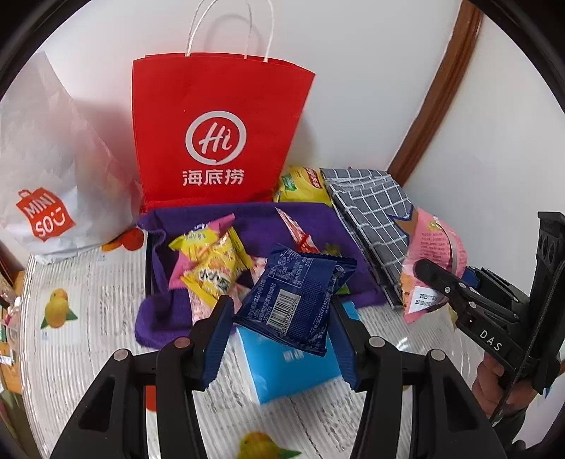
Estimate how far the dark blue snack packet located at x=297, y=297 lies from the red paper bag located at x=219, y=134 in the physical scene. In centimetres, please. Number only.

24.4

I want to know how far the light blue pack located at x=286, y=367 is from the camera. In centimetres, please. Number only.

19.6

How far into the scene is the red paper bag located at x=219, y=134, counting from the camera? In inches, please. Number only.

10.1

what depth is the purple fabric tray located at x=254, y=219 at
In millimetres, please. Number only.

381

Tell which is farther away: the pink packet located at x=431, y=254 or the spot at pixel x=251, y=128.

spot at pixel x=251, y=128

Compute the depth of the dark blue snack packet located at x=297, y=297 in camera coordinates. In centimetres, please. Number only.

11.1

